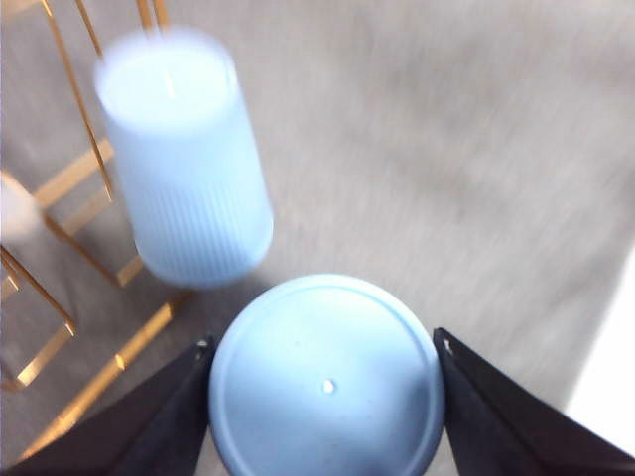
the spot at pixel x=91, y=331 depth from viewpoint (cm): 28
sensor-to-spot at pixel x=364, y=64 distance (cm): 43
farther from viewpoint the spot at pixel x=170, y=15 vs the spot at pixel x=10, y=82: spot at pixel x=170, y=15
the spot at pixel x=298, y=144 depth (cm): 38
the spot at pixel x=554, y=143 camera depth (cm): 41
